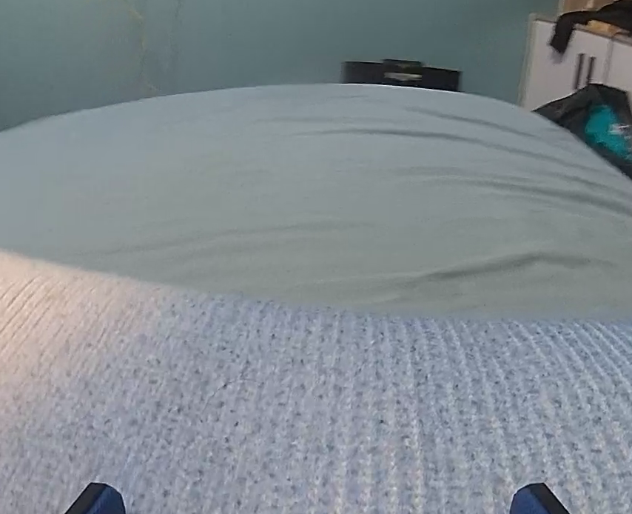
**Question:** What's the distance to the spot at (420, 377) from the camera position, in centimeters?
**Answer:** The depth is 16.3cm.

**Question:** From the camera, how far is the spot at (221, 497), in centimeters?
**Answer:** About 11.8cm from the camera.

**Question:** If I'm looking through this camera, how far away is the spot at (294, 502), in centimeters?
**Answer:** The depth is 11.8cm.

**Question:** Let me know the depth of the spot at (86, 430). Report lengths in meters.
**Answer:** Maybe 0.135m.

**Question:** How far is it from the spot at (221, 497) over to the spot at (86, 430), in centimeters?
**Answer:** Approximately 5.6cm.

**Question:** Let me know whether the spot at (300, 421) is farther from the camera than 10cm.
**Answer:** yes

